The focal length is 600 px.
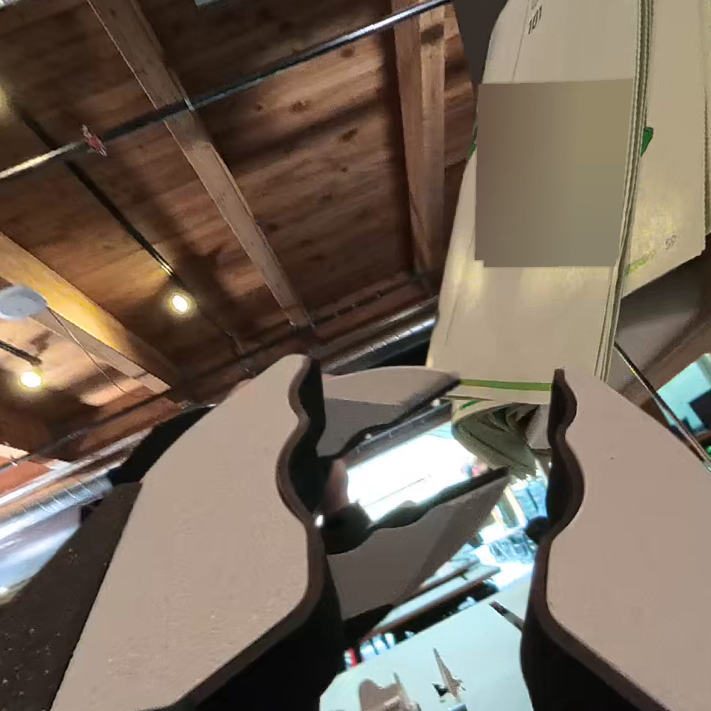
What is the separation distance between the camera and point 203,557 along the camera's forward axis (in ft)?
0.26

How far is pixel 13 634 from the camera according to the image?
0.235 feet

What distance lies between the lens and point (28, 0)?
268.2 cm

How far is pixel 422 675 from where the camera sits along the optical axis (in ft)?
2.79

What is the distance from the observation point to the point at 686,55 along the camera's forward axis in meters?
0.12

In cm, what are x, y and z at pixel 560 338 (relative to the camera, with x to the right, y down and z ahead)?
(5.7, -0.3, 15.7)

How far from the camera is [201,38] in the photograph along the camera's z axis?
3.07 m

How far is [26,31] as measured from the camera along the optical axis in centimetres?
278.0

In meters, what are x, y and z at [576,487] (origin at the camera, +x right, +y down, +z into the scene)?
(0.034, 0.021, 0.087)

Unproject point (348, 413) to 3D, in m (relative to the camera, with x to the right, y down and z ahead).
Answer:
(0.000, 0.019, 0.183)

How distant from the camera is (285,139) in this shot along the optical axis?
150.91 inches

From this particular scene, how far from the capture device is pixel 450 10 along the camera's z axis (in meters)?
3.45
